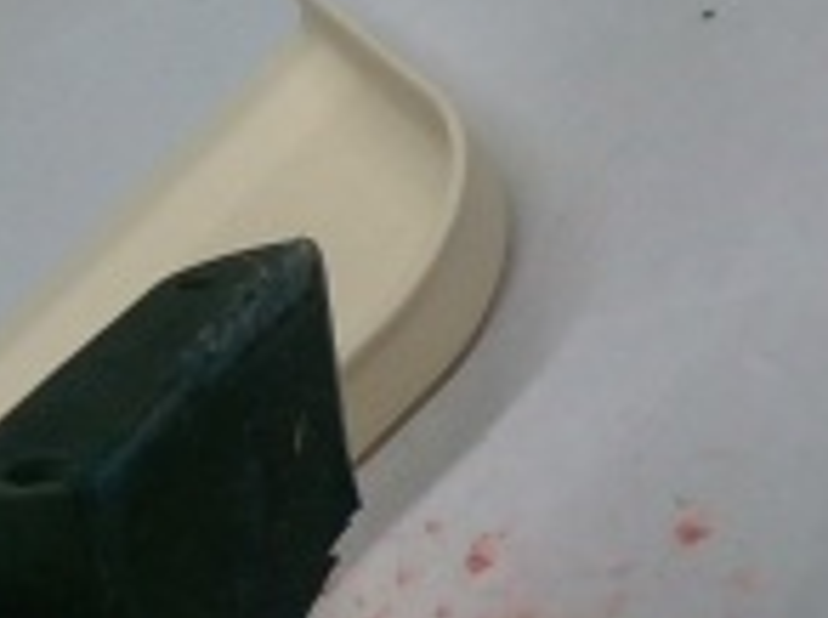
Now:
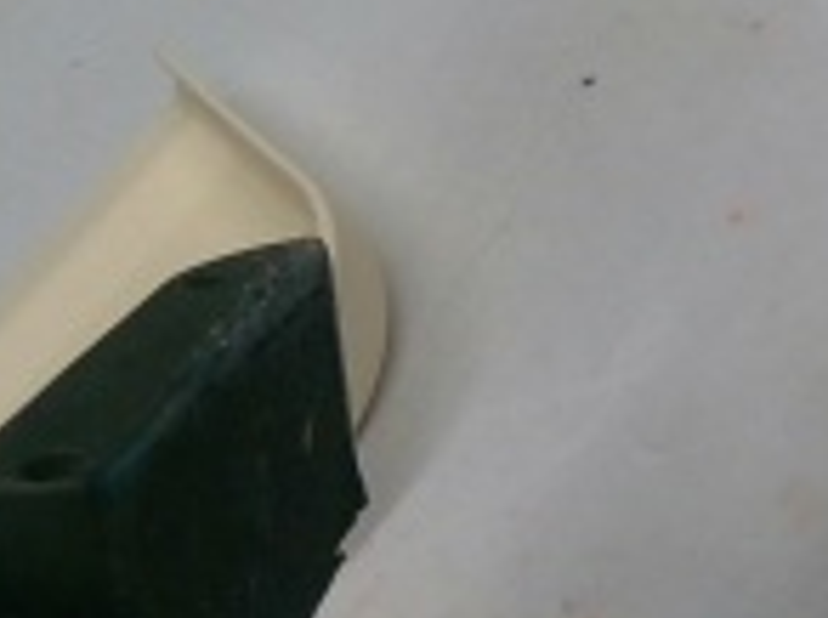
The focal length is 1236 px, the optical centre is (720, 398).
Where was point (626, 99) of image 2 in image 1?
[746, 31]
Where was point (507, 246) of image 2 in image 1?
[625, 167]
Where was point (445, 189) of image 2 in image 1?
[564, 114]
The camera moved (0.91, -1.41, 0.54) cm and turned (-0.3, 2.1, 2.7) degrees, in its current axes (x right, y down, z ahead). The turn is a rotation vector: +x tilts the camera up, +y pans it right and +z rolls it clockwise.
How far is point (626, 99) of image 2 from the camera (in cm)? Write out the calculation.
Match in image 1: (746, 31)
Lens distortion: small
With the camera's turn undone = (746, 31) rotated by (0.3, -2.1, -2.7) degrees = (683, 24)
Parallax in y = 24 - 99 = -75 px
Pixels from centre = 24 - 398 = -374 px
Depth = (focal length · move down - pixels from centre · move ahead) / parallax = (1236 · (-1.41) - (-374) · 0.54) / (-75) = (-1742.76 - (-201.96)) / (-75) = -1540.8 / (-75) = 20.5 cm
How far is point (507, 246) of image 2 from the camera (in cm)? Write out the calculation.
Match in image 1: (625, 167)
Lens distortion: small
With the camera's turn undone = (625, 167) rotated by (0.3, -2.1, -2.7) degrees = (568, 165)
Parallax in y = 165 - 246 = -81 px
Pixels from centre = 165 - 398 = -233 px
Depth = (focal length · move down - pixels from centre · move ahead) / parallax = (1236 · (-1.41) - (-233) · 0.54) / (-81) = (-1742.76 - (-125.82)) / (-81) = -1616.94 / (-81) = 20.0 cm
